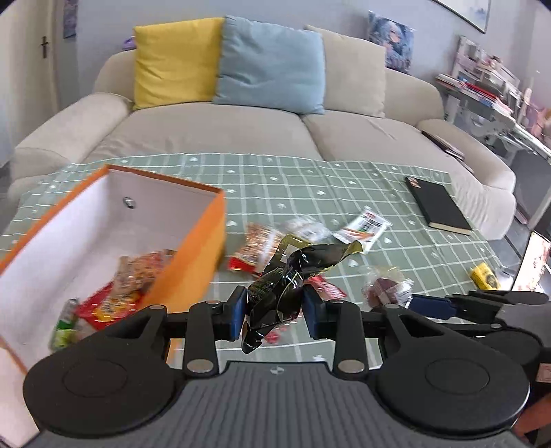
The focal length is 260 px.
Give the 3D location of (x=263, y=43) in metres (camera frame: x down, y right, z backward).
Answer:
(-0.743, -0.052, -0.825)

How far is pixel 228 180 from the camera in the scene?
54.5 centimetres

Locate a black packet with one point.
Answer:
(279, 286)

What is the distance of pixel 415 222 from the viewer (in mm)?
512

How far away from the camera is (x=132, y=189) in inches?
13.91

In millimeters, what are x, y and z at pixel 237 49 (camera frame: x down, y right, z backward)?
(-714, -155, -820)

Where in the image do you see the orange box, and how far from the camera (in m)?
[193,241], 0.257 m

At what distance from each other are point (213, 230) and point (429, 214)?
1.585ft

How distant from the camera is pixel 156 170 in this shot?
552 millimetres

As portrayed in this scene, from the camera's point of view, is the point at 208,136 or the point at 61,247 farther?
the point at 208,136

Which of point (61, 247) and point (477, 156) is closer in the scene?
point (61, 247)

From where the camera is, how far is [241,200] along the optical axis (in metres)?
0.494

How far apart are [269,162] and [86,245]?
0.456 metres

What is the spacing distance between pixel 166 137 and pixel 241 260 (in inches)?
20.47

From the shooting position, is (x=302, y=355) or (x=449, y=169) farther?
(x=449, y=169)

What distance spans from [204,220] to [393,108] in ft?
4.244

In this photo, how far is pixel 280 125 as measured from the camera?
80.2 cm

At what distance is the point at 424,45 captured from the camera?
1.098 m

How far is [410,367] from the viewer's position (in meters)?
0.054
